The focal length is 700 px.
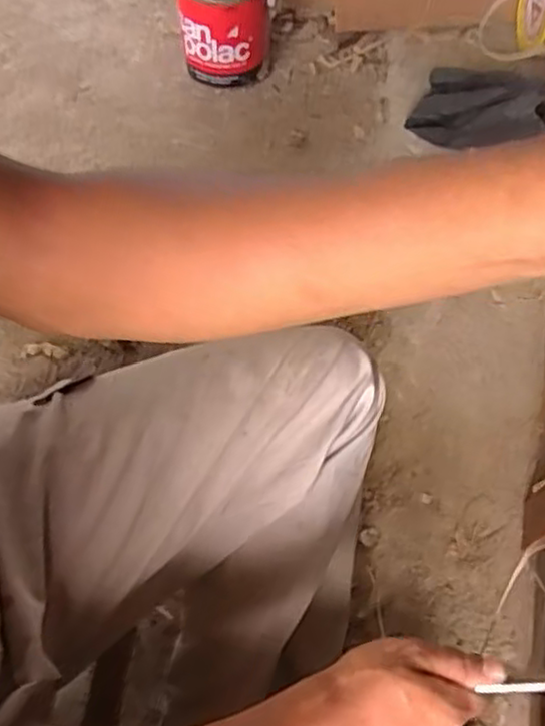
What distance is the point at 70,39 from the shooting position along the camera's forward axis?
128.1 cm

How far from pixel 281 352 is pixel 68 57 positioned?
36.60 inches

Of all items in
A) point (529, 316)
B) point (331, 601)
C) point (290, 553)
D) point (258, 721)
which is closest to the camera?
point (258, 721)

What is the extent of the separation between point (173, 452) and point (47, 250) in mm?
254

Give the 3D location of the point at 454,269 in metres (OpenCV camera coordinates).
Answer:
(0.067, -0.034, 0.259)

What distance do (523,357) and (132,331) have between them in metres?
0.701

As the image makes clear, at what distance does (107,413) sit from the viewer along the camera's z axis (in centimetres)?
54.2

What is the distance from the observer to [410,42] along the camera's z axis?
126.7 centimetres

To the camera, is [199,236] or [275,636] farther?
[275,636]

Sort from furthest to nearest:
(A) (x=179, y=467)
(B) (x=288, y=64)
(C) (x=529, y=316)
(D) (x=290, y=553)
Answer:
(B) (x=288, y=64) → (C) (x=529, y=316) → (D) (x=290, y=553) → (A) (x=179, y=467)

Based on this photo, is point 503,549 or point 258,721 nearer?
point 258,721

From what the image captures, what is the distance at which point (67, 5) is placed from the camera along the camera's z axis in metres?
1.336

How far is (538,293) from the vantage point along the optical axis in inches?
37.43

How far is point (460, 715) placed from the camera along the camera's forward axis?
447 mm

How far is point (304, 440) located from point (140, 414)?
0.142m

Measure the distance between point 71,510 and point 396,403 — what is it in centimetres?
48.8

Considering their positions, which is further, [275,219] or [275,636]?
[275,636]

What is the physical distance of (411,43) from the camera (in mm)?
1267

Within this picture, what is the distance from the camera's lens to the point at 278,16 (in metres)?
1.291

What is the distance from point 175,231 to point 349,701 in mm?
322

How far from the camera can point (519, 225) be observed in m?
0.233

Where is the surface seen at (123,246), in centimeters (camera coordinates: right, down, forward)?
(-6.7, -5.2, 31.7)

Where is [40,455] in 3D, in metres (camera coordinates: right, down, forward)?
(-0.171, 0.068, 0.517)
